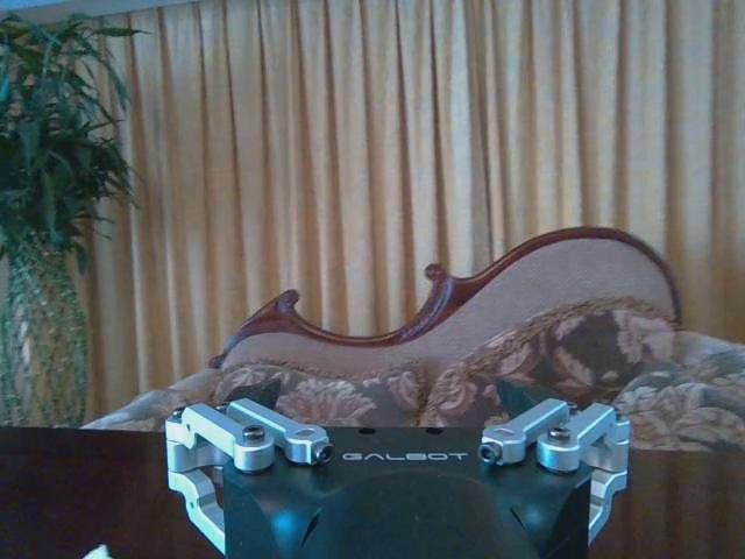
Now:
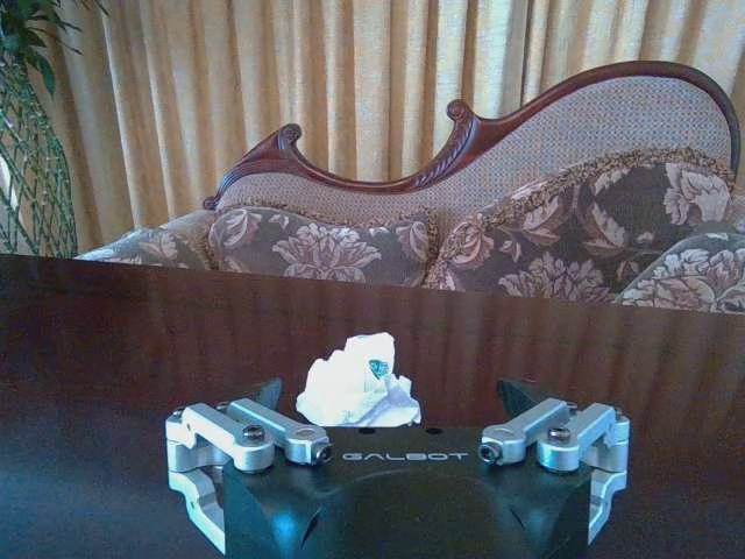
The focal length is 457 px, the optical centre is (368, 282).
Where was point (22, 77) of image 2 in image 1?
[60, 262]
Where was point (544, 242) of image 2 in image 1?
[521, 385]
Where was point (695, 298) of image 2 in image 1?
[652, 432]
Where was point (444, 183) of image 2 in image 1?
[428, 335]
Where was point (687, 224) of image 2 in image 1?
[642, 362]
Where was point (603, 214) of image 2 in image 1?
[569, 357]
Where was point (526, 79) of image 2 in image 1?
[492, 243]
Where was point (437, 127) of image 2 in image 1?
[418, 285]
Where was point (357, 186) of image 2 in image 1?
[351, 341]
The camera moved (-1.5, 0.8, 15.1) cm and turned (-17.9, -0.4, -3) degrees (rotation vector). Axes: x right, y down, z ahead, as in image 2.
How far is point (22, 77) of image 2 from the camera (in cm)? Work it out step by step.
Match in image 1: (60, 262)
Lens distortion: small
Without the rotation = (60, 262) rotated by (17.9, 0.4, 3) degrees = (48, 95)
Parallax in x = 48 - 22 = 26 px
Pixels from centre = 48 - 368 = -320 px
Depth = (focal length × move right - pixels from centre × move ahead) / parallax = (457 × (-1.5) - (-320) × 15.1) / 26 = (-685.5 - (-4832)) / 26 = 4146.5 / 26 = 159.5 cm
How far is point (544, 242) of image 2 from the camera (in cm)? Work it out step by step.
Match in image 1: (521, 385)
Lens distortion: small
Without the rotation = (521, 385) rotated by (17.9, 0.4, 3) degrees = (519, 248)
Parallax in x = 519 - 544 = -25 px
Pixels from centre = 519 - 368 = 151 px
Depth = (focal length × move right - pixels from centre × move ahead) / parallax = (457 × (-1.5) - 151 × 15.1) / (-25) = (-685.5 - 2280.1) / (-25) = -2965.6 / (-25) = 118.6 cm
